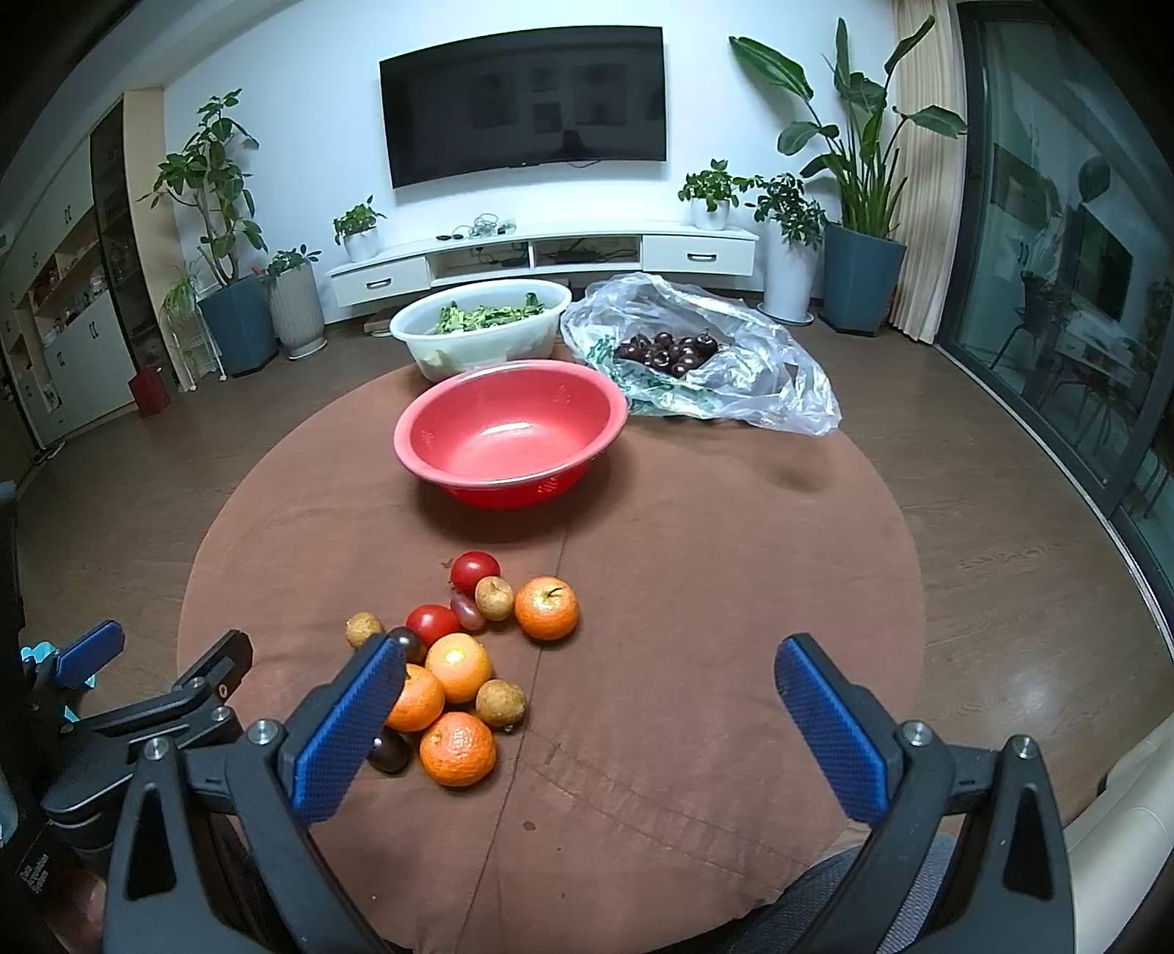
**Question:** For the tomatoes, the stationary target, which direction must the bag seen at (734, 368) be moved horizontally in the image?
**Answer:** left

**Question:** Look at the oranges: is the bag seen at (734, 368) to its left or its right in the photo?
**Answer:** right

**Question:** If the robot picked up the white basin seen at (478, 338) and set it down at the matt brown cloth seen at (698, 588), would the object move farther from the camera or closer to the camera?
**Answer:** closer

